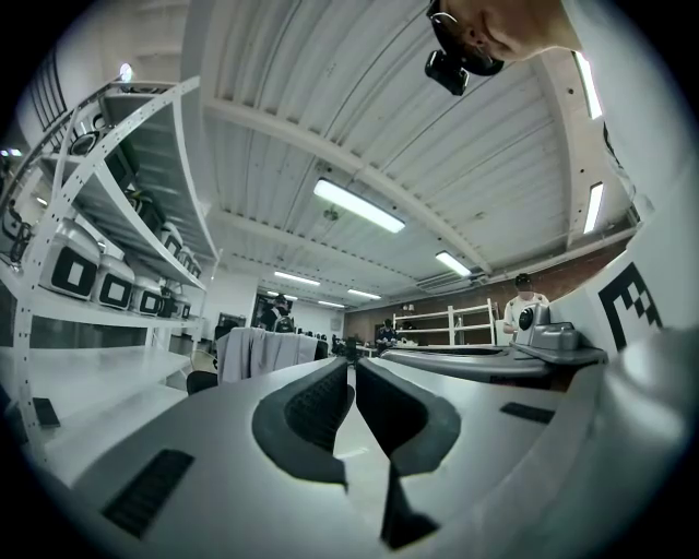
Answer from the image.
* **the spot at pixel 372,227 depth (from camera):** 265.9 centimeters.
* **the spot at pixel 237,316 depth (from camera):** 444.3 centimeters.
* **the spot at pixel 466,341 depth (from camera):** 346.9 centimeters.
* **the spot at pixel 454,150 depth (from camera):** 126.9 centimeters.
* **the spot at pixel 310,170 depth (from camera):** 173.4 centimeters.
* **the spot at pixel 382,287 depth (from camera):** 493.3 centimeters.
